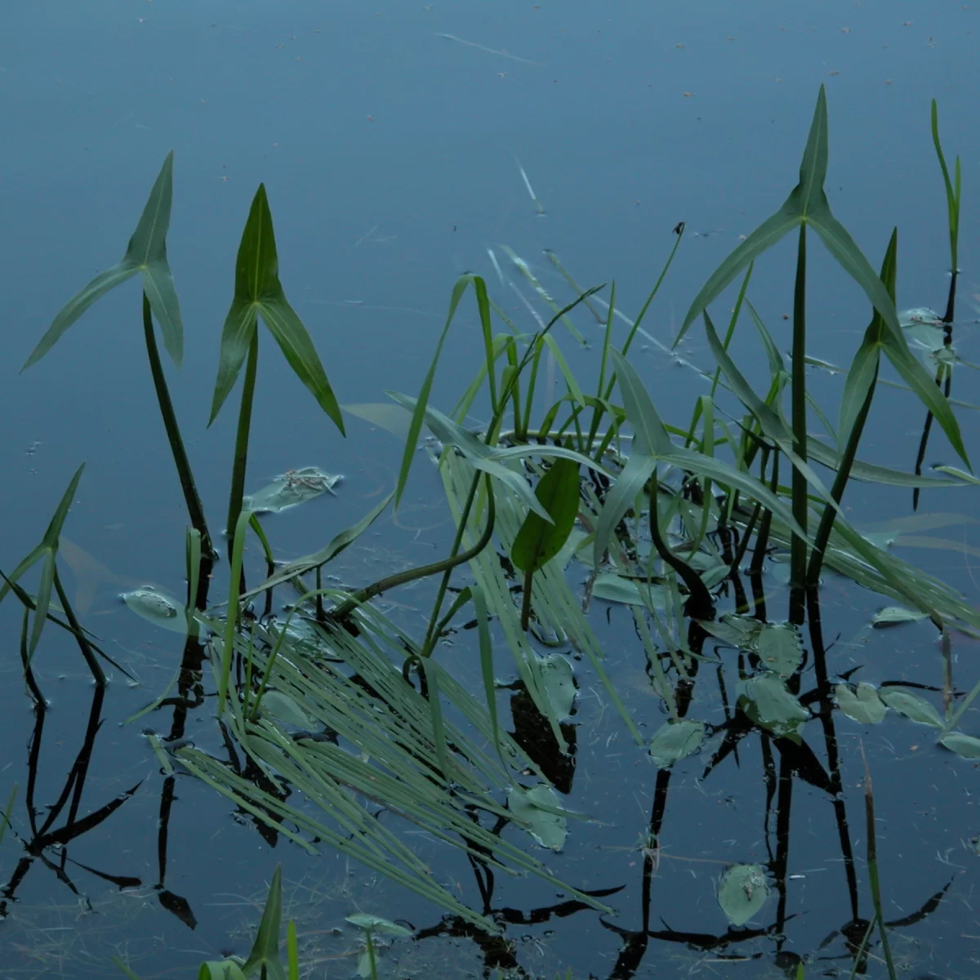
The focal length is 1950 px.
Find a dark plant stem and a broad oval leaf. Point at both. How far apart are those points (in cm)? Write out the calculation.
Dark plant stem: pixel (799, 425), depth ≈ 150.9 cm
Broad oval leaf: pixel (559, 511), depth ≈ 144.4 cm
Gap across the image ≈ 20.0 cm
Depth gap = 150.9 - 144.4 = 6.5 cm
Distance = √(gap across the image² + depth gap²) = √(20.0² + 6.5²) = 21.0 cm
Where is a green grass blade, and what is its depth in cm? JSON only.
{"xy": [428, 388], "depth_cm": 135.3}
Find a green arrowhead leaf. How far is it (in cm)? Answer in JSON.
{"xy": [270, 312], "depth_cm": 144.0}
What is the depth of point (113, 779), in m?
1.437
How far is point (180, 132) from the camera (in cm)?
215.7
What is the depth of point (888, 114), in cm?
220.5
